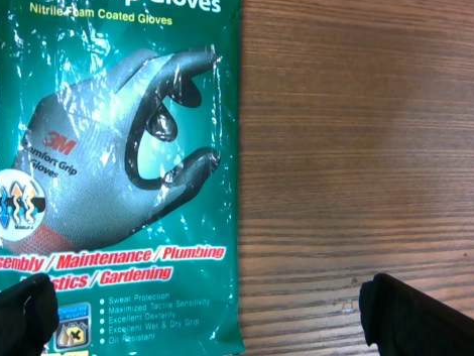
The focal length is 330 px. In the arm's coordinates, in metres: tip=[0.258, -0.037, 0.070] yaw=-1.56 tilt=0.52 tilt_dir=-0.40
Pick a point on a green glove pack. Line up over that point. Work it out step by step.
Green glove pack: at (99, 72)
Where the gripper would land: (180, 244)
Gap right in the image ≈ -0.039 m
Gap up in the image ≈ 0.082 m
Image right, in the arm's axes = (cos(yaw), sin(yaw)) = (cos(-1.56), sin(-1.56)) = (0.011, -1.000)
Image up, in the arm's axes = (-sin(yaw), cos(yaw)) = (1.000, 0.011)
Move = gap right * image right + gap up * image up = -0.039 * (0.011, -1.000) + 0.082 * (1.000, 0.011) = (0.082, 0.040) m
Goal = tip + move = (0.258, -0.037) + (0.082, 0.040) = (0.340, 0.003) m
Distance to move = sqrt(0.082^2 + 0.040^2) = 0.091 m
Lined up before moving (within 0.02 m)? 0.091 >= 0.02, so no
